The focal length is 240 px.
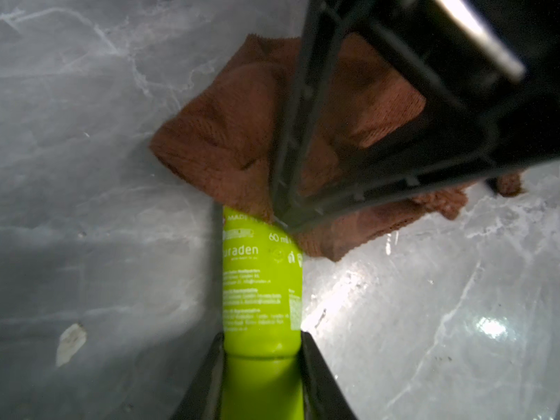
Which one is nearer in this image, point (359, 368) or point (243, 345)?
point (243, 345)

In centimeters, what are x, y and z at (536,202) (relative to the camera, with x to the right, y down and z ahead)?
(17.3, -0.5, 16.7)

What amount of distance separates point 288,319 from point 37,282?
0.096m

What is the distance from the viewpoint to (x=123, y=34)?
0.375 feet

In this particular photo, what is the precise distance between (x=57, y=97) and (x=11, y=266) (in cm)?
6.9

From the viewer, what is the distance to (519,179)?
152mm

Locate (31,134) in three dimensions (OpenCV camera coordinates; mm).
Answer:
(-106, -30, 94)

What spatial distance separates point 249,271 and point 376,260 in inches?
2.81

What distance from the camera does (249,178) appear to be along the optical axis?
3.62 inches

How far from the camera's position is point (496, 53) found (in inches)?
1.84

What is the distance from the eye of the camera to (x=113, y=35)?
4.44 inches

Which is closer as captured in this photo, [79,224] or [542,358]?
[79,224]

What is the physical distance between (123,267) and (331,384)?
0.087 m

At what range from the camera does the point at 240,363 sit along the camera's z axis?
82 mm

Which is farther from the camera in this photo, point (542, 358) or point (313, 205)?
point (542, 358)

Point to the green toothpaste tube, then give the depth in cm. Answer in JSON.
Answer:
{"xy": [262, 277], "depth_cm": 8.7}

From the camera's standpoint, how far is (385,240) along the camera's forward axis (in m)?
0.128

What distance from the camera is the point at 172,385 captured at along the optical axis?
0.089m
